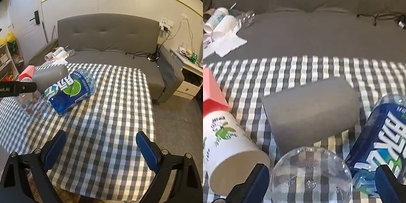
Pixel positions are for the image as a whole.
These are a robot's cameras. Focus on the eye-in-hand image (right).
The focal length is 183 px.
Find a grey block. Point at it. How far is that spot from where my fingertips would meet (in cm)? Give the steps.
Where the fingertips would meet: at (321, 167), depth ≈ 13.1 cm
Grey block: at (312, 112), depth ≈ 18.4 cm
Ahead = object depth − fingertip depth = 18.4 − 13.1 = 5.3 cm
Right of the fingertips ≈ -0.9 cm
Down from the fingertips ≈ -4.3 cm
Distance = √(ahead² + right² + down²) = √(5.3² + (-0.9)² + (-4.3)²) = 6.9 cm
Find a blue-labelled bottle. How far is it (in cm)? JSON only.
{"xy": [388, 148], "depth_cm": 16.4}
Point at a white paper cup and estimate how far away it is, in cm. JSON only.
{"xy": [230, 150], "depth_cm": 15.1}
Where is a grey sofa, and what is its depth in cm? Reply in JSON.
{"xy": [313, 5], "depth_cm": 84.5}
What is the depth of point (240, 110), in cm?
25.5
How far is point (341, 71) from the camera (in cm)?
30.8
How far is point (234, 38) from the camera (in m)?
0.69
